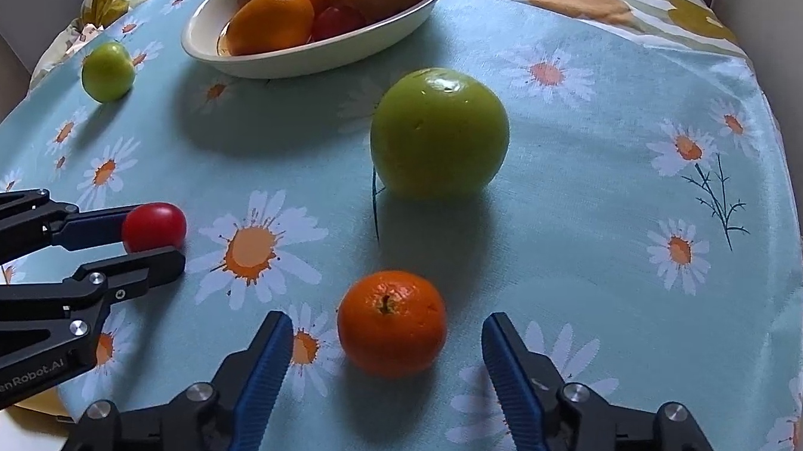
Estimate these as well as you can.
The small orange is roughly 0.035 m across.
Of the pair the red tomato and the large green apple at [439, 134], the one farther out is the red tomato.
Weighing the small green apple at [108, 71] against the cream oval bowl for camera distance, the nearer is the cream oval bowl.
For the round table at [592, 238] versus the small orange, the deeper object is the round table.
